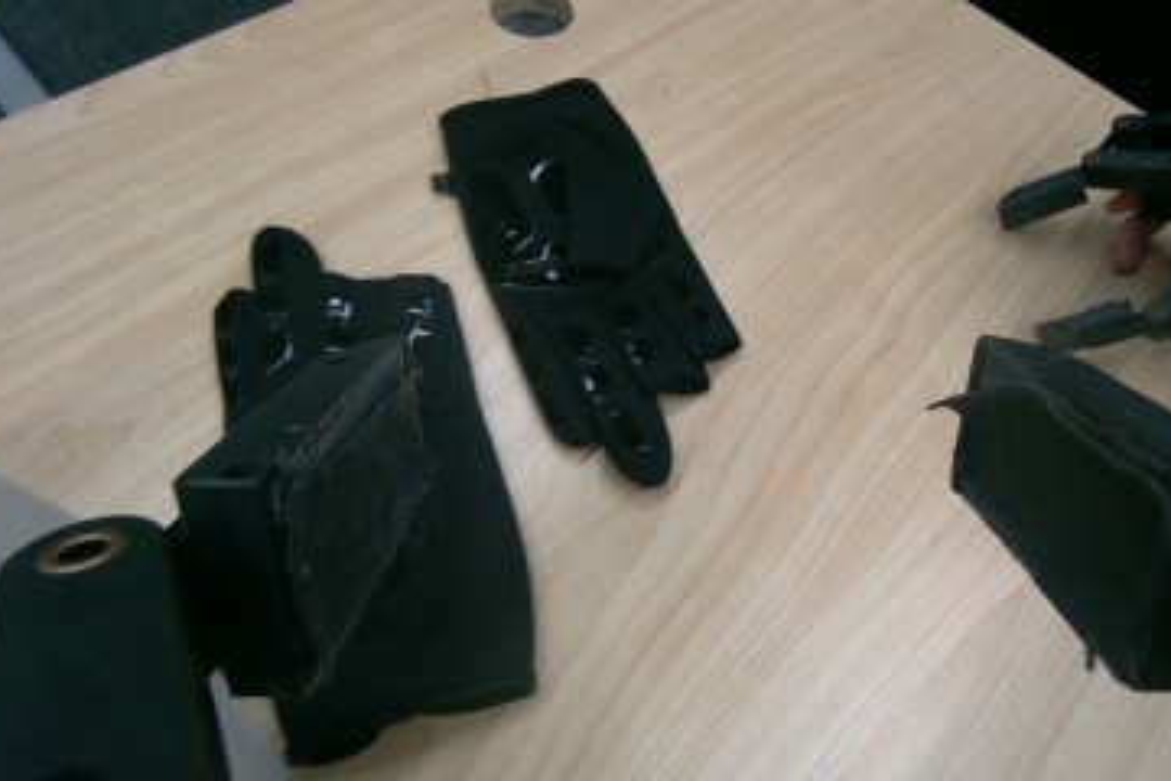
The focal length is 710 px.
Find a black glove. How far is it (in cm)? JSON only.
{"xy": [613, 314], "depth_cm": 31.0}
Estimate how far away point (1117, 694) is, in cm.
27.4
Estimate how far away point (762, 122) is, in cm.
41.3
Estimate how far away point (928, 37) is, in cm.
47.9
